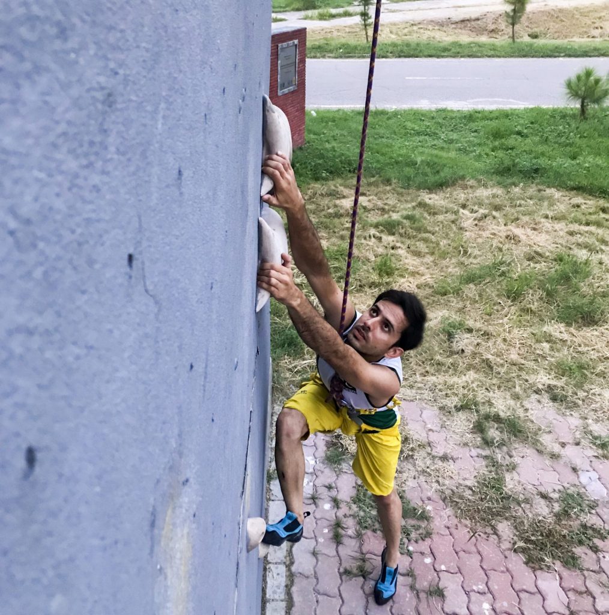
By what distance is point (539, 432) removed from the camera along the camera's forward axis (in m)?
3.65

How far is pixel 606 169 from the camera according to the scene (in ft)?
24.9

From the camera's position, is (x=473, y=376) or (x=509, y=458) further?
(x=473, y=376)

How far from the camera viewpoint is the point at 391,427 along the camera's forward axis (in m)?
2.35

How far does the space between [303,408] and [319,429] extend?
112mm

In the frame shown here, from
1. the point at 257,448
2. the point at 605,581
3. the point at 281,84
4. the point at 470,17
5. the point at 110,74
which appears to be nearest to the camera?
the point at 110,74

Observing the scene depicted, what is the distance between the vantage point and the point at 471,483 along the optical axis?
3254 mm

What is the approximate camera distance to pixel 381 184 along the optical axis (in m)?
7.45

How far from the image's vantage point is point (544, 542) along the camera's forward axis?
2.90 meters

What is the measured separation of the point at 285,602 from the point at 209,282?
2354 mm

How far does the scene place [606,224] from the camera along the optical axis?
20.6ft

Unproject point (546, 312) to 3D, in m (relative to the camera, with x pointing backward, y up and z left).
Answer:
(-4.84, -0.04, -2.03)

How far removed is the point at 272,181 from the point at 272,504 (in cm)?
200

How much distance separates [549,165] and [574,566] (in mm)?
6204

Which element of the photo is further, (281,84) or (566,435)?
(281,84)

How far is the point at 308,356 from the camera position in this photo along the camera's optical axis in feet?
14.1

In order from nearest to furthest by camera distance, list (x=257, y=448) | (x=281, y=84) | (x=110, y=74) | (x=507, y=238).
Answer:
1. (x=110, y=74)
2. (x=257, y=448)
3. (x=507, y=238)
4. (x=281, y=84)

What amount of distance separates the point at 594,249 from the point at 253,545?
534 cm

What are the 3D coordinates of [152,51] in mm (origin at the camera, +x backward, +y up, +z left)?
(-421, 187, 111)

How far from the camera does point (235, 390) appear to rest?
1.04 m

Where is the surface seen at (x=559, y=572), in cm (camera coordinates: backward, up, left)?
(-277, -127, -122)

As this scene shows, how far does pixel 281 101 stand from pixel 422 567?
6.15 m

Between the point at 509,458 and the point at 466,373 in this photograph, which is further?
the point at 466,373
